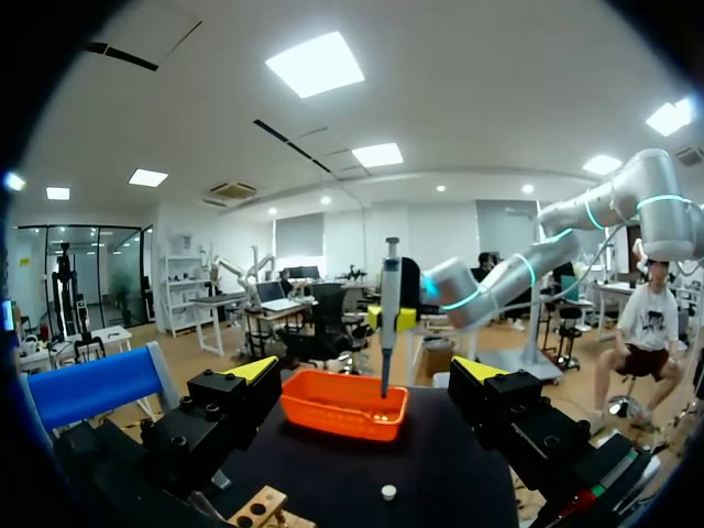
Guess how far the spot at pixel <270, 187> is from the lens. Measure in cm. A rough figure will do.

385 cm.

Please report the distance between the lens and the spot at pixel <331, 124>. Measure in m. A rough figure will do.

2.11 m.

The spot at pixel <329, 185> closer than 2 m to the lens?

No

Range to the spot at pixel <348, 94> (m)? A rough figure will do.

The camera is 1.59 m from the spot at pixel <348, 94>.

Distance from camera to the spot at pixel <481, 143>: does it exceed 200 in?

No

